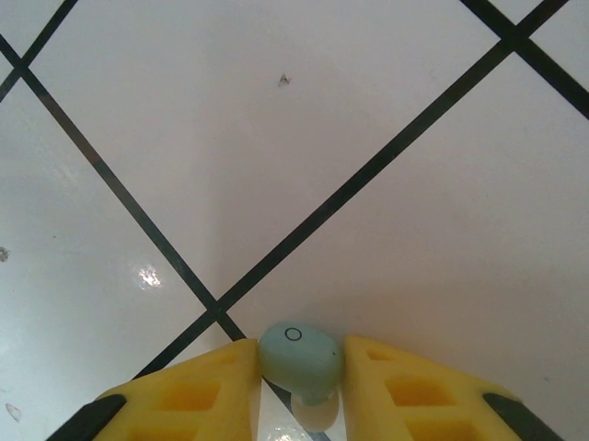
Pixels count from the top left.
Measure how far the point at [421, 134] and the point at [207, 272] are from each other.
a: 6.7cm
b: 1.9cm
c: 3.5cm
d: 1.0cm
a
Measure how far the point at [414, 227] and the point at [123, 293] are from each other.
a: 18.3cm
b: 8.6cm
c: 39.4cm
b
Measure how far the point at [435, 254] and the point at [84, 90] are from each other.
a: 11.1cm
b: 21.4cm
a
